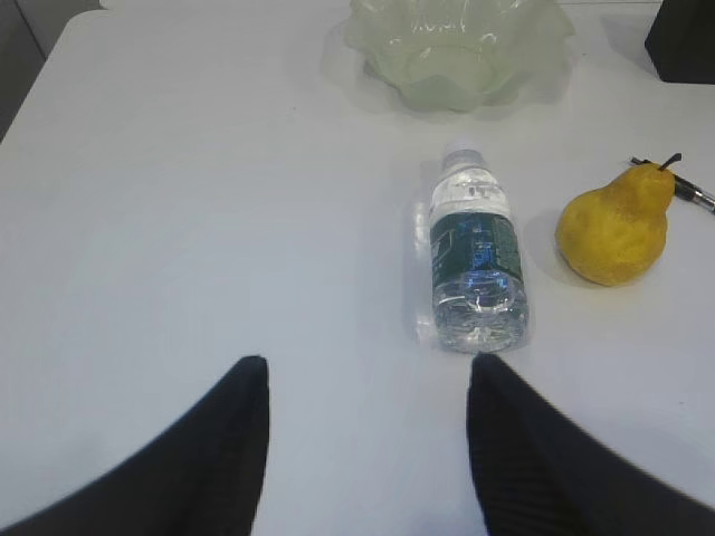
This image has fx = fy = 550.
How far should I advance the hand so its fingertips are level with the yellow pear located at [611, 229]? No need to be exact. 25 centimeters.
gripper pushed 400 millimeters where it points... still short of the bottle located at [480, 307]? Nope.
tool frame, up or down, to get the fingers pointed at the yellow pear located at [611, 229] Down.
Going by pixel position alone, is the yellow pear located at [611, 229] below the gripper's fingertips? Nope.
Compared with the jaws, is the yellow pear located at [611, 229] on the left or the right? Right.
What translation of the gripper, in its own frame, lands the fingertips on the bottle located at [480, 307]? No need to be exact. 7 centimeters to the right, 8 centimeters down, 20 centimeters forward.
